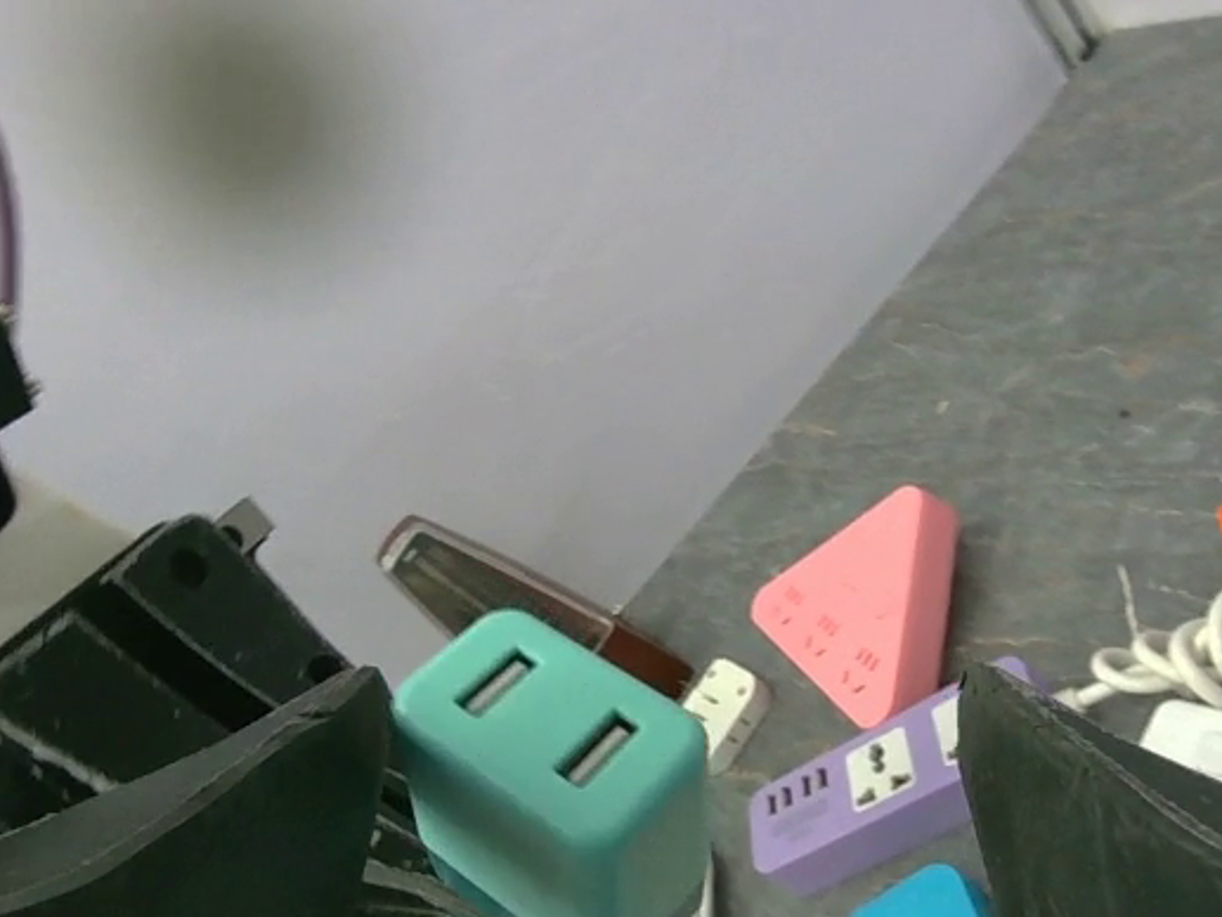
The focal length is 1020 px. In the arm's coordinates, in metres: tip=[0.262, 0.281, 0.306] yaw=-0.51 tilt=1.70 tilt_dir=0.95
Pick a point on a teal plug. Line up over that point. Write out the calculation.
Teal plug: at (556, 755)
Going straight down, the gripper lands at: (672, 688)
Gap right in the picture ~ -0.007 m
Gap up in the picture ~ -0.018 m
Picture right, in the arm's axes = (cos(yaw), sin(yaw)) = (cos(-0.51), sin(-0.51)) = (0.873, -0.488)
Picture up, in the arm's axes = (-sin(yaw), cos(yaw)) = (0.488, 0.873)
Move = gap right * picture right + gap up * picture up = -0.007 * (0.873, -0.488) + (-0.018) * (0.488, 0.873) = (-0.015, -0.012) m
New position = tip + move = (0.262, 0.281) + (-0.015, -0.012) = (0.247, 0.269) m
Distance to move = sqrt((-0.015)**2 + (-0.012)**2) = 0.019 m
Lined up already (within 0.02 m)? 0.019 < 0.02, so yes
